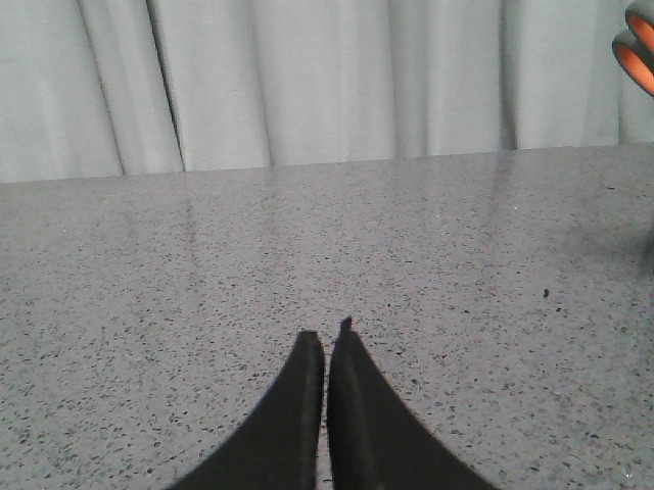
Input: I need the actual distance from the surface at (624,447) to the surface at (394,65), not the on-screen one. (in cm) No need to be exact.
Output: Roughly 48 centimeters
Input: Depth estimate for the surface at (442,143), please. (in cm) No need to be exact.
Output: Roughly 62 centimeters
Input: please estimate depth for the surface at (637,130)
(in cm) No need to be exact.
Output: Roughly 67 centimeters
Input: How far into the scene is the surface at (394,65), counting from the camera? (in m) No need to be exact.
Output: Roughly 0.60 meters
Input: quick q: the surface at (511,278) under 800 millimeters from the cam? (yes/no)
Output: Yes
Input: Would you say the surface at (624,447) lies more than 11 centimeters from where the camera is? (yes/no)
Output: Yes
